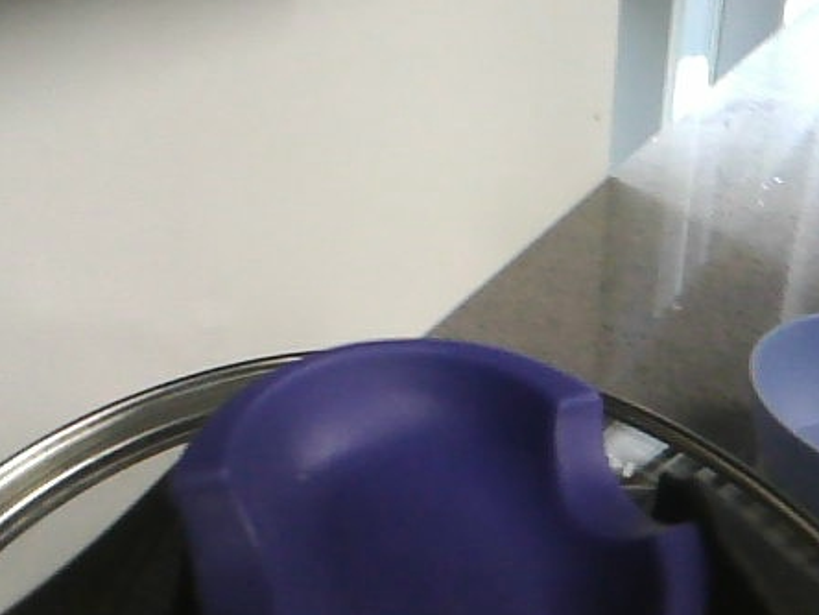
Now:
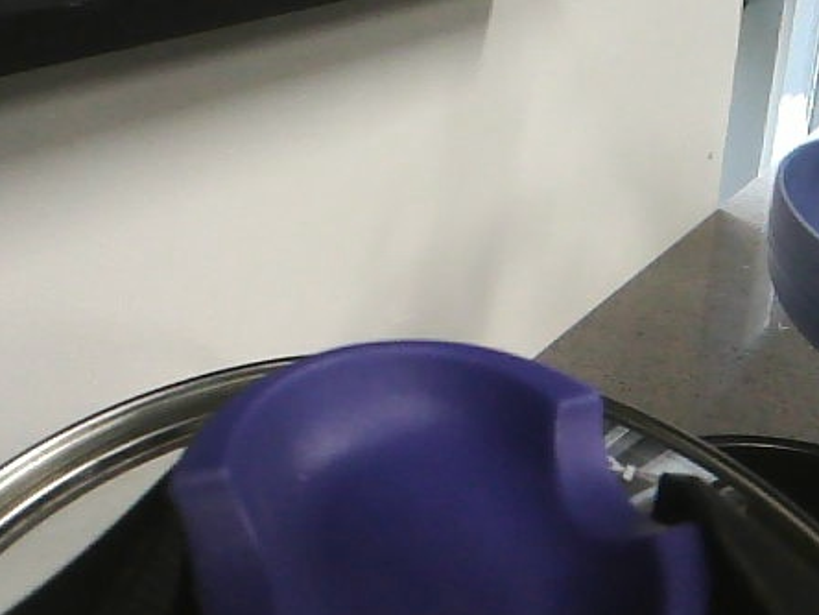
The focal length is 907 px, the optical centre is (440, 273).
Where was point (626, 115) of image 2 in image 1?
[496, 70]
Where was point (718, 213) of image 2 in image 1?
[610, 181]
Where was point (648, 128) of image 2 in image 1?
[524, 85]
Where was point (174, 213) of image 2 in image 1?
out of view
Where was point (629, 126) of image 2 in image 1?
[501, 83]
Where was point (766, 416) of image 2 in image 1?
[660, 412]
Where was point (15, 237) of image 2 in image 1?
out of view
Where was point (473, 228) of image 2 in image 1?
[306, 208]
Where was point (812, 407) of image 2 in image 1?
[710, 398]
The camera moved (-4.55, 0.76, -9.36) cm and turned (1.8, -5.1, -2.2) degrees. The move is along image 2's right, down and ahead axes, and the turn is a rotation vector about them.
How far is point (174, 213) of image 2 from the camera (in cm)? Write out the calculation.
Same point in image 1: out of view, so can't triangulate
Depth by eye: about 37.0 cm
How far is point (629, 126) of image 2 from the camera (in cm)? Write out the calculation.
Same point in image 1: (501, 83)
Lens distortion: small
Without the rotation = (501, 83) rotated by (-1.8, 5.1, 2.2) degrees = (589, 115)
Shift in x = 589 - 629 = -40 px
Pixels from centre = 589 - 440 = 149 px
Depth = (focal length * move right - pixels from centre * move ahead) / shift = (907 * (-4.55) - 149 * (-9.36)) / (-40) = (-4126.85 - (-1394.64)) / (-40) = -2732.21 / (-40) = 68.3 cm
